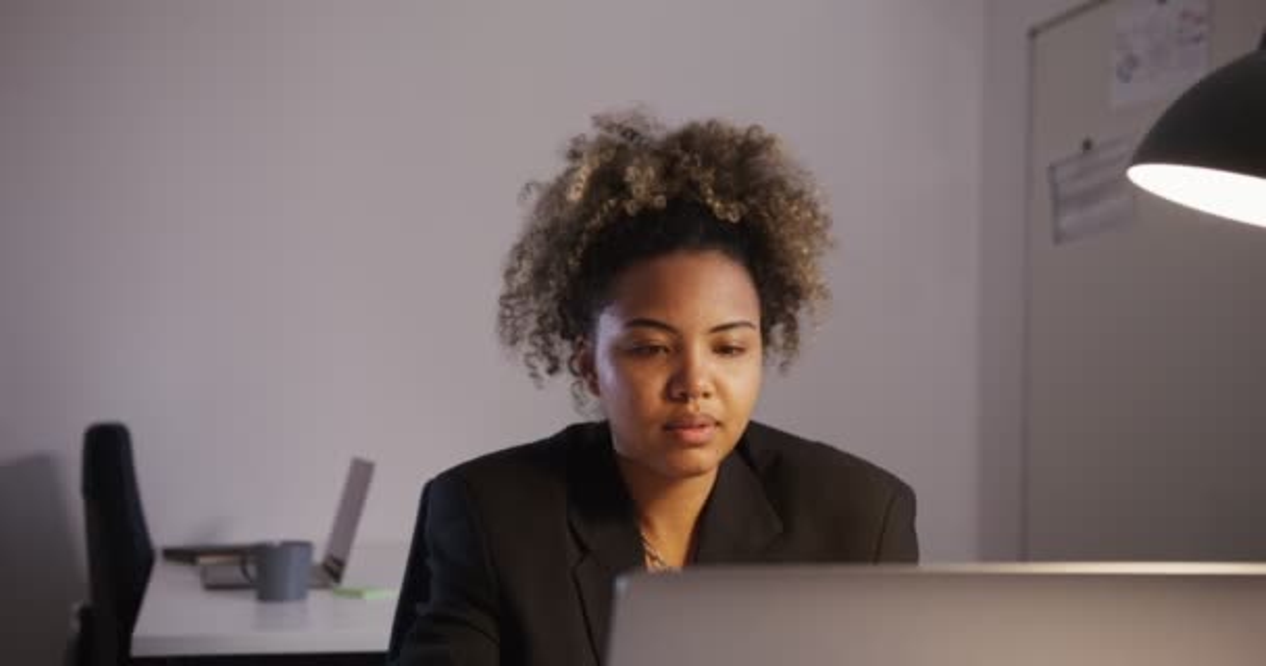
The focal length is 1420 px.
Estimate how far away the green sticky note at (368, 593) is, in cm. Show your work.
Edges: (333, 592), (397, 594)
Real span ≈ 10.9 cm
Span in the image = sqrt((397 - 333)^2 + (594 - 592)^2) = 64 px
Depth = focal length * real span / span in the image = 1420 * 10.9 / 64 = 241.8 cm
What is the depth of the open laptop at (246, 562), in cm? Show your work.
Edges: (200, 581), (375, 469)
Real span ≈ 38.9 cm
Span in the image = sqrt((375 - 200)^2 + (581 - 469)^2) = 208 px
Depth = focal length * real span / span in the image = 1420 * 38.9 / 208 = 265.6 cm
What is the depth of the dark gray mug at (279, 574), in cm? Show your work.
Edges: (283, 540), (282, 602)
Real span ≈ 10.3 cm
Span in the image = sqrt((283 - 282)^2 + (602 - 540)^2) = 62 px
Depth = focal length * real span / span in the image = 1420 * 10.3 / 62 = 235.9 cm
